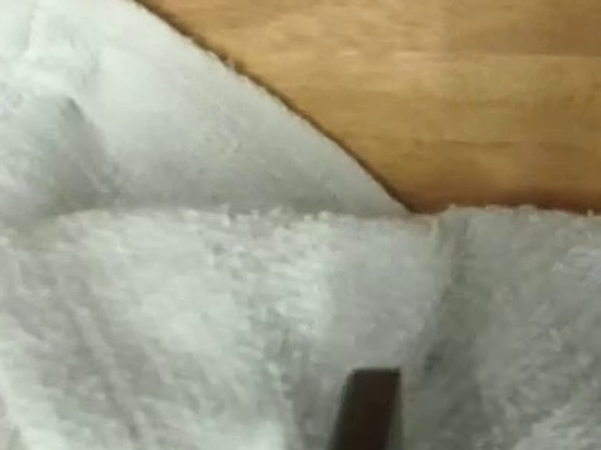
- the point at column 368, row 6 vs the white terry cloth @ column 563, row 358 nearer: The white terry cloth @ column 563, row 358
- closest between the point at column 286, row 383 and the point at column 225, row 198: The point at column 286, row 383
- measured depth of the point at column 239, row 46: 22.6 centimeters
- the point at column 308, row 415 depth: 18.6 centimeters
